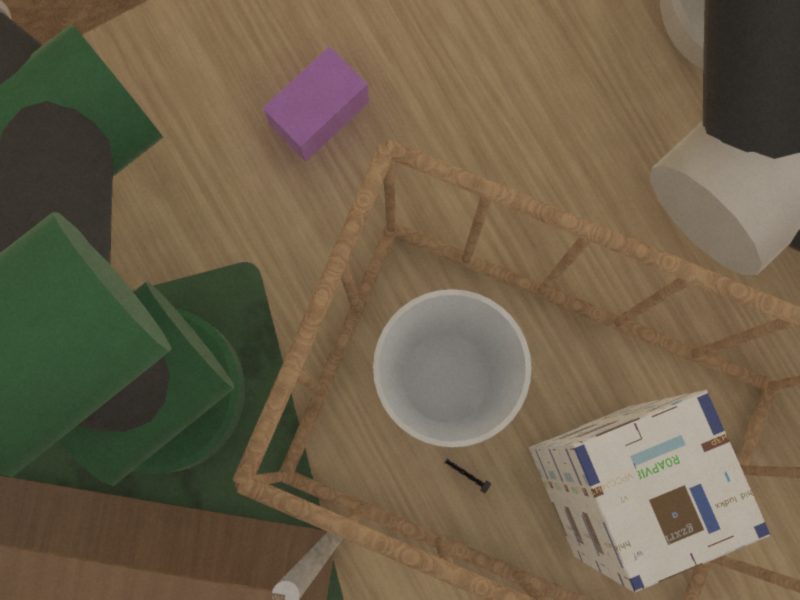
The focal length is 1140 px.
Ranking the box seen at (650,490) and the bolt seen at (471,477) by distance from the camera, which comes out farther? bolt
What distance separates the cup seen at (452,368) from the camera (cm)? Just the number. 70.7
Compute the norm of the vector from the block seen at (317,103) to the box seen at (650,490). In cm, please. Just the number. 32.0
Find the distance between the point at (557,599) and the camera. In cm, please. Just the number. 68.4
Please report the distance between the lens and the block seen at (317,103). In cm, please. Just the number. 69.9
